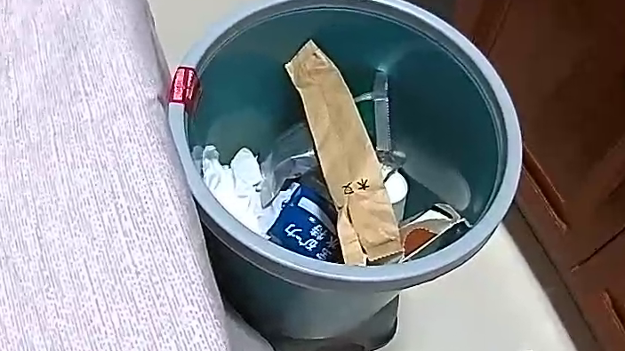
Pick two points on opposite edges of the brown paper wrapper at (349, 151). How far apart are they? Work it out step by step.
Actual size ≈ 4.0 cm
Edges: (317, 161), (372, 145)
Apparent size = √((372 − 317)² + (161 − 145)²) = 57 px
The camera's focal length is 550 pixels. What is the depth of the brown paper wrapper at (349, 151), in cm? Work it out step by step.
Depth = focal length × actual size ÷ apparent size = 550 × 4.0 ÷ 57 = 38.6 cm
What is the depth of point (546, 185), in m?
0.654
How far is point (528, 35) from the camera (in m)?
0.573
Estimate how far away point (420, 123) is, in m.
0.457
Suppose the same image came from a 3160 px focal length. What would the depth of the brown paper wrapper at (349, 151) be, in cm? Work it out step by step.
Depth = focal length × actual size ÷ apparent size = 3160 × 4.0 ÷ 57 = 221.8 cm
